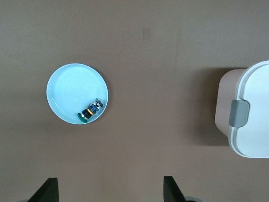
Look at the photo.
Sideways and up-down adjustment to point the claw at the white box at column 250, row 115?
right by 306 millimeters, up by 33 millimeters
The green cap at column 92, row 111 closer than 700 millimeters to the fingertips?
yes
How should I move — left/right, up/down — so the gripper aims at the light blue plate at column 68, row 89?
left by 159 millimeters, up by 99 millimeters
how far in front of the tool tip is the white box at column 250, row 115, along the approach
250 millimeters
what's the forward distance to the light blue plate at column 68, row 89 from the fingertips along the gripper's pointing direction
396 millimeters
